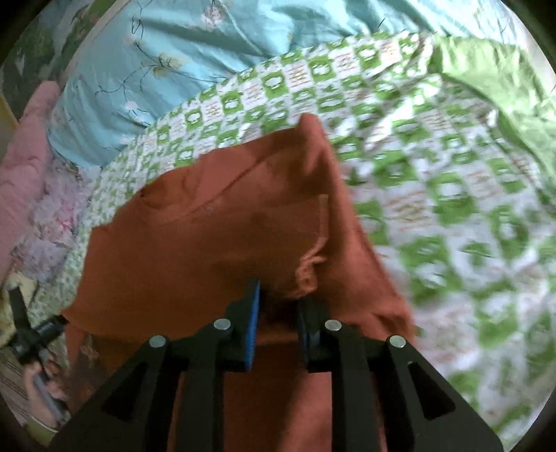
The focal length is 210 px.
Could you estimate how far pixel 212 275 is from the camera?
173 millimetres

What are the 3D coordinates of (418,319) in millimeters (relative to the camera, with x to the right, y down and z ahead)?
(83, 53, 97)

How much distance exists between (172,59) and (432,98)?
445 mm

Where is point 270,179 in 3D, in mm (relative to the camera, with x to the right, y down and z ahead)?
(-5, -50, 210)

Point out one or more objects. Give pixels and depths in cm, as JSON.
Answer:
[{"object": "rust-brown garment", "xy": [222, 250], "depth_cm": 18.2}]

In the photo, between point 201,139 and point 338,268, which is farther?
point 201,139

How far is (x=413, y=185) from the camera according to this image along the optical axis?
0.145 meters

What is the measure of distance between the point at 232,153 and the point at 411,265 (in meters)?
0.235

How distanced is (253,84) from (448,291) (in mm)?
376

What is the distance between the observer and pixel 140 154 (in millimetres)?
385

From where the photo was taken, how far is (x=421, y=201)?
0.446 feet

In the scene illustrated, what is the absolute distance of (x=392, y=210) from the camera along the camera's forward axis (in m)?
0.144

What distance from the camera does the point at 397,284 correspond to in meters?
0.115

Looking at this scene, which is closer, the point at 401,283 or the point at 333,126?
the point at 401,283

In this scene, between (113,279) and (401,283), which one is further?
(113,279)

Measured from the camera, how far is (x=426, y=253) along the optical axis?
116 millimetres

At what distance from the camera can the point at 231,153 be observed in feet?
0.850

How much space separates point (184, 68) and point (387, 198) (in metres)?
0.422
